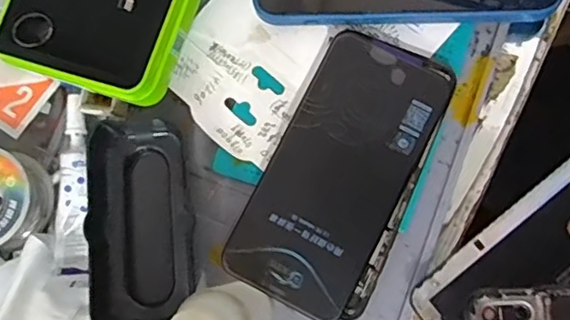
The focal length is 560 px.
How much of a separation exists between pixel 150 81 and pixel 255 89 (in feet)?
0.196

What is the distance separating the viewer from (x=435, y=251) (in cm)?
29.8

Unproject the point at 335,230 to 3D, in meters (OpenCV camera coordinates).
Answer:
(0.026, 0.036, 0.289)

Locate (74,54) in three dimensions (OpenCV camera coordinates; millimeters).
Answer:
(-112, -56, 300)

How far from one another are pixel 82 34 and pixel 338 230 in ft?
0.562

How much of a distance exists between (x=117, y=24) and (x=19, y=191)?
0.330 feet

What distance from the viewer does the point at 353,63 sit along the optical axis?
295 mm

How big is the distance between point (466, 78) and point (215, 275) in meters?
0.173

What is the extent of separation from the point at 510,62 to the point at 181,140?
0.187 metres

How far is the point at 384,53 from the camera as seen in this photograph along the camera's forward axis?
296 millimetres

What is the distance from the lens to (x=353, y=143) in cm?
29.1

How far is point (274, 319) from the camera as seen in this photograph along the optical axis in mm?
297

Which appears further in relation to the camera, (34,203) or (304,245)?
(34,203)

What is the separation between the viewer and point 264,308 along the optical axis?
29.7 centimetres

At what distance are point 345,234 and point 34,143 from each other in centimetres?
18.8

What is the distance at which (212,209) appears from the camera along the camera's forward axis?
0.314 metres

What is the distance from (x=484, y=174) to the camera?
0.306 m

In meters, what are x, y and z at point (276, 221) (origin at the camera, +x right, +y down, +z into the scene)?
(-0.004, 0.031, 0.290)

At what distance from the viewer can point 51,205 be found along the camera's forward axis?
31.9cm

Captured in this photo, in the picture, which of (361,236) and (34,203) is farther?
(34,203)
